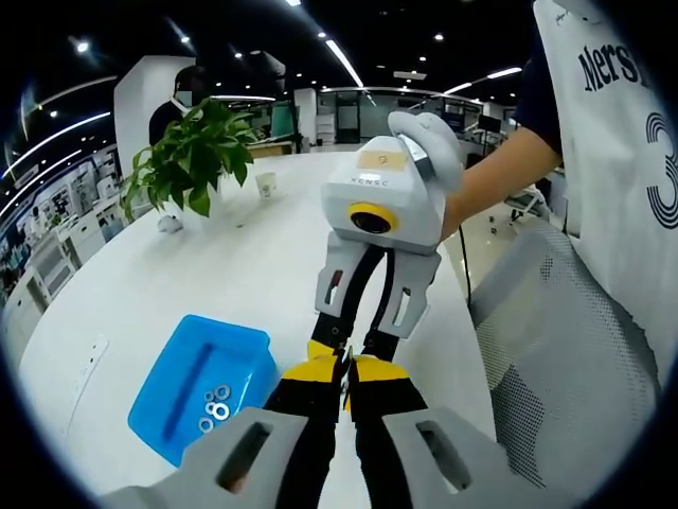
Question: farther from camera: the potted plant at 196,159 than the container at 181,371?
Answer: Yes

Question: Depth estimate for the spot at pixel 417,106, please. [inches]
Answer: 191.2in

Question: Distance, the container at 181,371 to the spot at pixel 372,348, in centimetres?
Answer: 22.7cm

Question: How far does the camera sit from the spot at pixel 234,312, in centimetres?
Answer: 29.4cm

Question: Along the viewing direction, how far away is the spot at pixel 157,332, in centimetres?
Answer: 24.6cm

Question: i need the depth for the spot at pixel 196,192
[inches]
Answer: 16.3in

